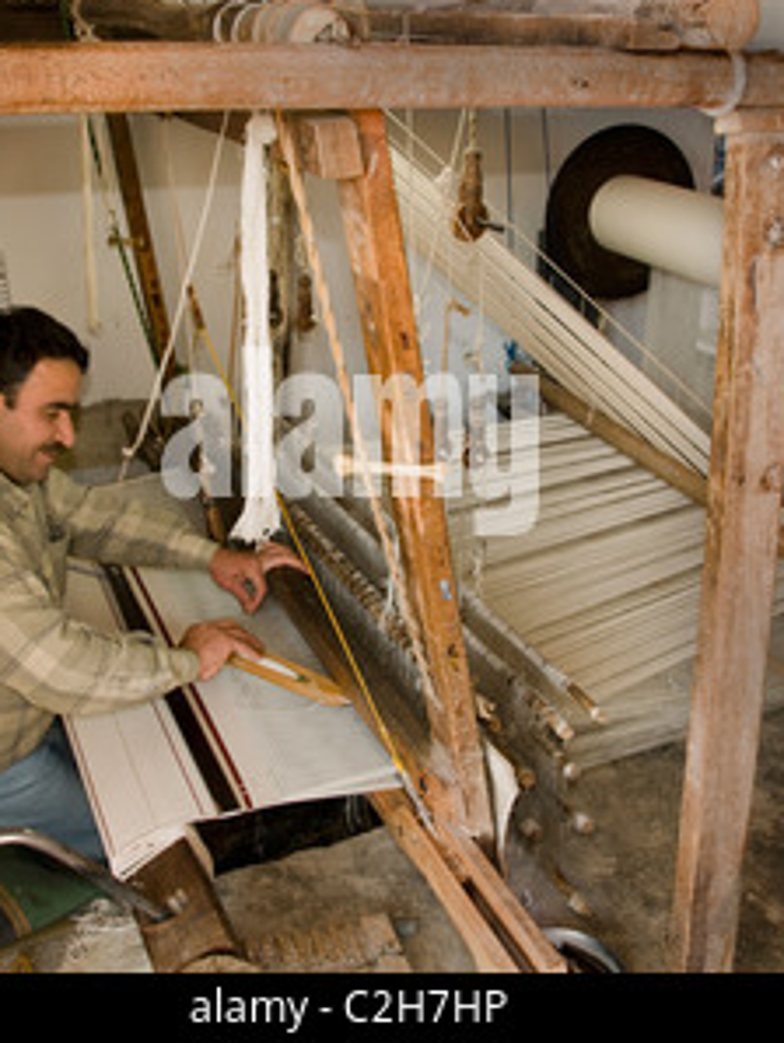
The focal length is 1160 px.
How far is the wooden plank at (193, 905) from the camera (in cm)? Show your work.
Opposite edges: (169, 847), (219, 965)
Physical size ≈ 25.4 cm
Size in the image = √((219 − 169)² + (965 − 847)²) = 128 px
Distance = focal length × physical size ÷ size in the image = 1160 × 25.4 ÷ 128 = 230.2 cm
